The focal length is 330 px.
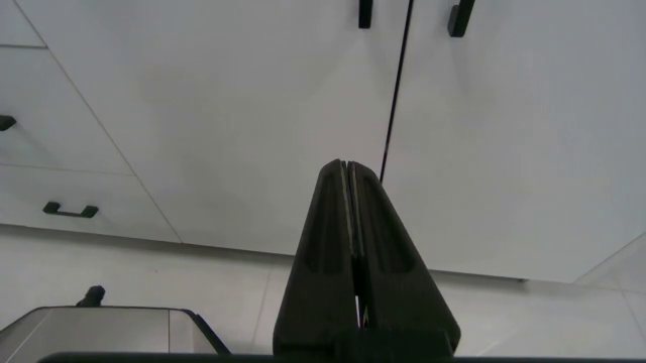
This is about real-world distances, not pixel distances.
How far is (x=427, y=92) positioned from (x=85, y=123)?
16.89 inches

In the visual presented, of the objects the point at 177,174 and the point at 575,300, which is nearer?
the point at 177,174

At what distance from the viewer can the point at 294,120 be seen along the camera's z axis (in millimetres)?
388

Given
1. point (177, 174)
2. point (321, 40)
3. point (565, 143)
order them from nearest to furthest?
point (321, 40) < point (565, 143) < point (177, 174)

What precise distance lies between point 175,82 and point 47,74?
15.2 cm

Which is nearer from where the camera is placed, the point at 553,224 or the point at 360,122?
the point at 360,122

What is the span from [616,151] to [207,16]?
46.8 cm

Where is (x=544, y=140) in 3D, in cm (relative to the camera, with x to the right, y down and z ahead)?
(25.5, -4.8, 37.5)

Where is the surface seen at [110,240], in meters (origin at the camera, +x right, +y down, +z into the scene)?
(-0.492, 0.136, 0.753)

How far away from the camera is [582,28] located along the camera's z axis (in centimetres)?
27.8

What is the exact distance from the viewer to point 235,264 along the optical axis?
0.713 meters

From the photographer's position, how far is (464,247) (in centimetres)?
56.8

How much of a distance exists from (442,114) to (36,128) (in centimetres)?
53.1

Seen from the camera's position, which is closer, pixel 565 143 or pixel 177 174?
pixel 565 143

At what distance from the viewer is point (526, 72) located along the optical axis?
1.031ft

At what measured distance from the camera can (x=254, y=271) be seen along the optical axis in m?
0.703

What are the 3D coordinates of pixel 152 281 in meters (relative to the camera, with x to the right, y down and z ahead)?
(-0.361, 0.212, 0.692)

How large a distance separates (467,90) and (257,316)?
54.9 centimetres

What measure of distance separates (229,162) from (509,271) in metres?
0.544

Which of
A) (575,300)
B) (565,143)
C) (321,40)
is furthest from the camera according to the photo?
(575,300)

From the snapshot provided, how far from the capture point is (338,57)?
0.320 m

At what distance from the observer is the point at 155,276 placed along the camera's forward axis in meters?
0.698

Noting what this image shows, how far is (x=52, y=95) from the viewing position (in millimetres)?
393
